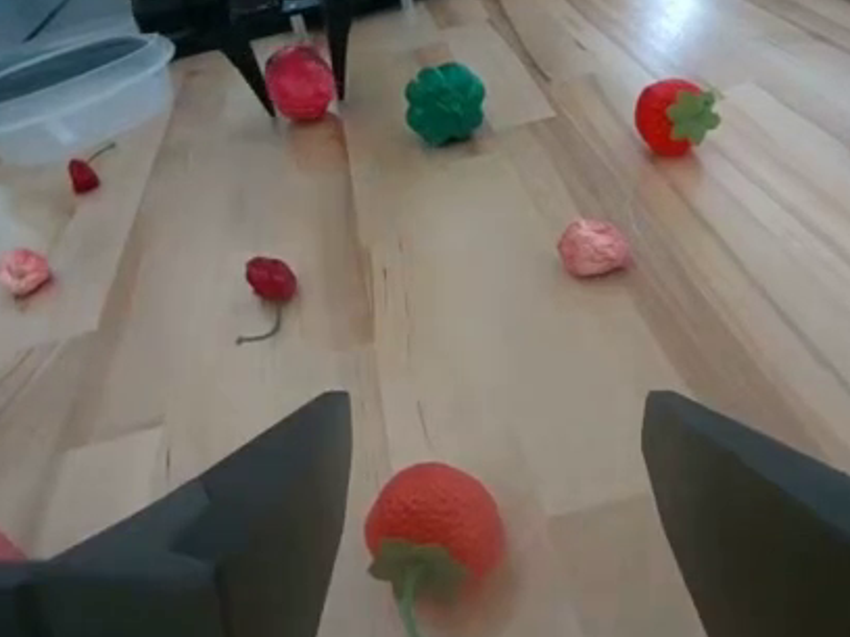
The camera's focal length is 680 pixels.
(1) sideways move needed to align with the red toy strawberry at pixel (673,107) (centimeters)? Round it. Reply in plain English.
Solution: The lateral move that lines the hand up with the red toy strawberry at pixel (673,107) is 11 cm right.
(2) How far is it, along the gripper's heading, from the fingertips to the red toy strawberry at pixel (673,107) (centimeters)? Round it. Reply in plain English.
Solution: The along-axis distance from the fingertips to the red toy strawberry at pixel (673,107) works out to 26 cm.
